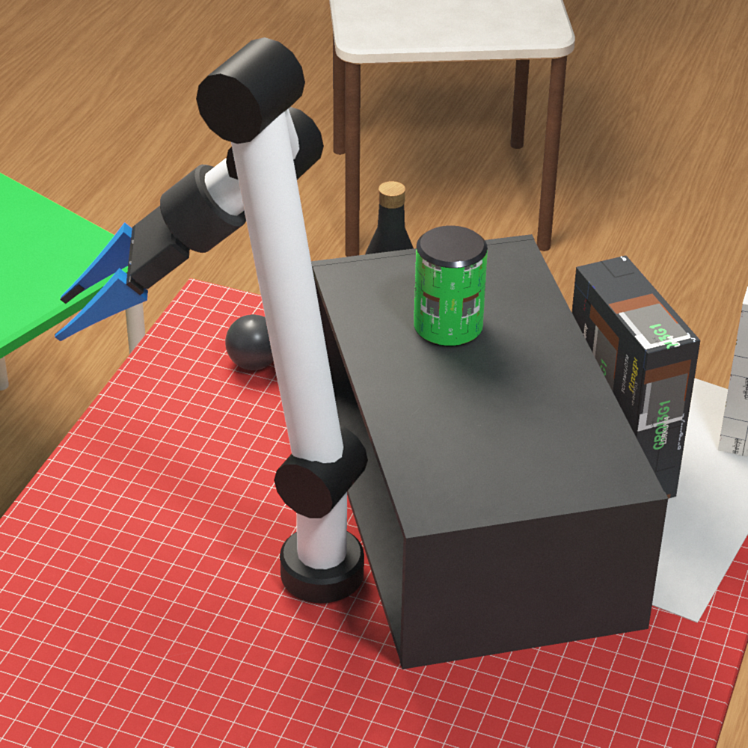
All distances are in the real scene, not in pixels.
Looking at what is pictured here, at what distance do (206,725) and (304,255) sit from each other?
468mm

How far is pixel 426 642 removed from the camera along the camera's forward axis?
1.815 metres

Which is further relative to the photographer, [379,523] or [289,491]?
[379,523]

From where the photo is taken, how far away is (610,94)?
410.4 centimetres

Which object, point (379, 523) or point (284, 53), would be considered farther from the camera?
point (379, 523)

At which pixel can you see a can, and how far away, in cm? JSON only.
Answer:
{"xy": [449, 285], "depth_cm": 188.9}

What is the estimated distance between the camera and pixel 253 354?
7.077ft

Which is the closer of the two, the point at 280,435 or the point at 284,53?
the point at 284,53

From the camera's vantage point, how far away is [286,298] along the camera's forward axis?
169.4 centimetres

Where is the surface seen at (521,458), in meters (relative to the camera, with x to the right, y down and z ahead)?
(0.145, 0.084, 1.807)

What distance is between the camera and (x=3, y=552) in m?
1.954

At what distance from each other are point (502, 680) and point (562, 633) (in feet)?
0.266

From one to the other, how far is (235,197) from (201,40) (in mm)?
2584

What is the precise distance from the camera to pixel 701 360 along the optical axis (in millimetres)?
3362

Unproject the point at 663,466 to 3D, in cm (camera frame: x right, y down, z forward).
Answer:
(31.3, 10.0, 199.1)

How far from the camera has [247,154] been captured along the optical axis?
5.288 feet

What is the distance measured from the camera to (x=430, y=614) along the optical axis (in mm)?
1790

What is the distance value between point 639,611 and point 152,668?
0.494 m
